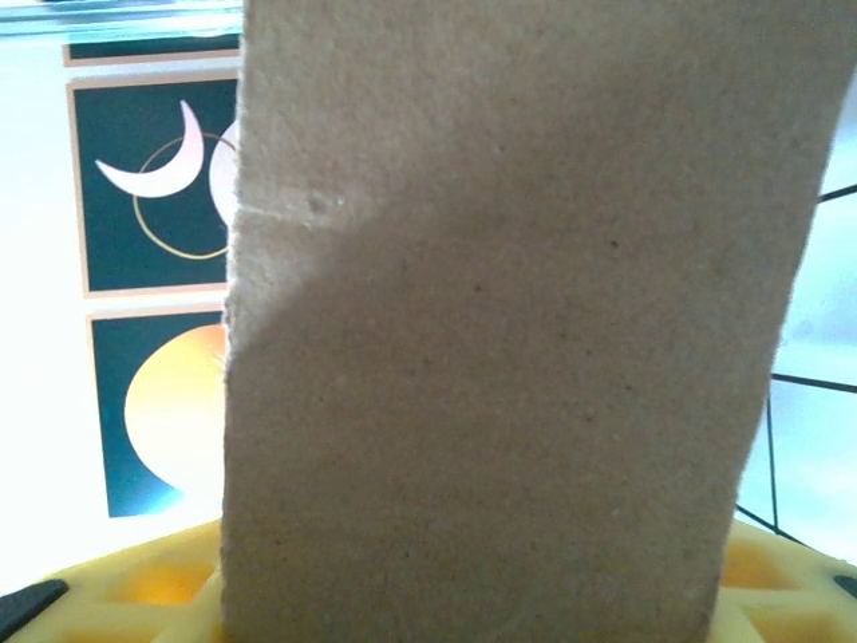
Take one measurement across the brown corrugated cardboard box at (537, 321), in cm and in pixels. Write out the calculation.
Physical span ≈ 5.8 cm
Endpoints: (228, 321), (780, 321)
Apparent span = 780 - 228 = 552 px
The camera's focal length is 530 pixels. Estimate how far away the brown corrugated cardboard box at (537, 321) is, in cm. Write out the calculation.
Distance from the camera = focal length * physical span / apparent span = 530 * 5.8 / 552 = 5.6 cm
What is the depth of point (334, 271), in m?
0.06
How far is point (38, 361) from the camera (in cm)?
73.2
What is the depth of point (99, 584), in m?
0.06
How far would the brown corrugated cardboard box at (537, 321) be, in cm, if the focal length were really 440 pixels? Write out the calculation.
Distance from the camera = focal length * physical span / apparent span = 440 * 5.8 / 552 = 4.6 cm
